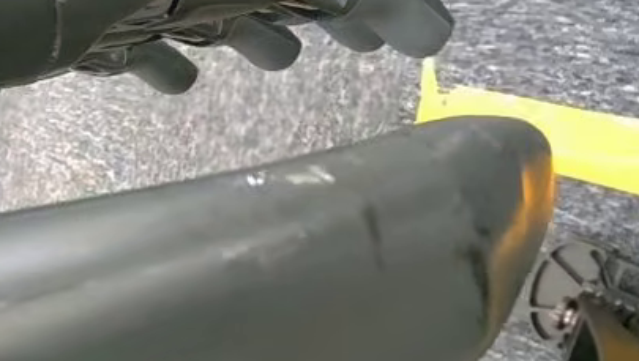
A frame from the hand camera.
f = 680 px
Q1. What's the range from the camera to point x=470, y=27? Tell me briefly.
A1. The camera is separated from point x=470, y=27 by 828 mm.

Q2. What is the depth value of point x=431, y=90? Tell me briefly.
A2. Point x=431, y=90 has a depth from the camera of 865 mm.

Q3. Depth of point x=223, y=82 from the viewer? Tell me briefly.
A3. From the viewpoint of this photo, point x=223, y=82 is 1186 mm away.

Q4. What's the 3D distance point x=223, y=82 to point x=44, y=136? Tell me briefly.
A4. The distance of point x=223, y=82 from point x=44, y=136 is about 678 mm.

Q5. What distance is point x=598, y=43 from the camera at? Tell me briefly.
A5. Looking through the camera, point x=598, y=43 is about 724 mm away.

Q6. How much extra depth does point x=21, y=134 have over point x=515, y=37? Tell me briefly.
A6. How much farther point x=21, y=134 is than point x=515, y=37 from the camera: 922 mm.

